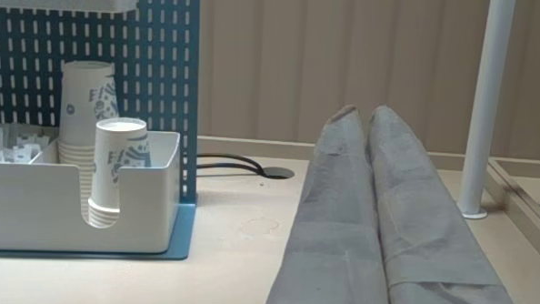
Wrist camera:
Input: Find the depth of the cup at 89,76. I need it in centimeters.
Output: 65.8
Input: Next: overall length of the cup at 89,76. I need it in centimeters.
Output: 9.7
